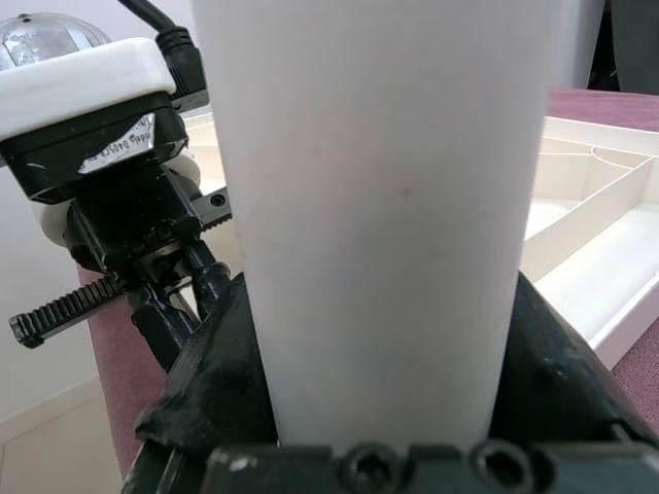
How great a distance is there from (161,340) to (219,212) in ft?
0.154

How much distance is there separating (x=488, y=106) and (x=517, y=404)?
4.2 cm

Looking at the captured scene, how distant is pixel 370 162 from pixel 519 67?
22 mm

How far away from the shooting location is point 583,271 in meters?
0.218

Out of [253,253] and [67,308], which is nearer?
[253,253]

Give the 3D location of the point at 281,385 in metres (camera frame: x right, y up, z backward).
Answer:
(-0.007, -0.021, -0.061)

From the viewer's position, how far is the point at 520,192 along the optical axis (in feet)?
0.198

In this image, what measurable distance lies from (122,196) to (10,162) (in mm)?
33

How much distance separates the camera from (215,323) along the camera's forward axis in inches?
2.54

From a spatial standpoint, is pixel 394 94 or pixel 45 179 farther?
pixel 45 179

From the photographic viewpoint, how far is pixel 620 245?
23.3 centimetres

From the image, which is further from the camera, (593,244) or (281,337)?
(593,244)

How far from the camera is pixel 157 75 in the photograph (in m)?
0.103

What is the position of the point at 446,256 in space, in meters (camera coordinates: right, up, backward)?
(0.016, -0.002, -0.058)

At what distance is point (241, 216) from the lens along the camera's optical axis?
61mm

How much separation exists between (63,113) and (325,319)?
83 mm

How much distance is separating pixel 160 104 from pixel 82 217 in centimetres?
4.5

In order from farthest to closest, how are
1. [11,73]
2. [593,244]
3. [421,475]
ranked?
[593,244]
[11,73]
[421,475]

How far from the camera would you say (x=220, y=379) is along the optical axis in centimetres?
5.7

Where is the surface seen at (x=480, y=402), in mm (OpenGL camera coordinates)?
(22, -24, -61)

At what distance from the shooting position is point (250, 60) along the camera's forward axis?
0.055 m

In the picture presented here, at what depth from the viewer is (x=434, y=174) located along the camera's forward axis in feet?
0.183

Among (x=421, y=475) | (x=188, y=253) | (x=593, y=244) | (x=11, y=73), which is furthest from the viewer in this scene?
(x=593, y=244)
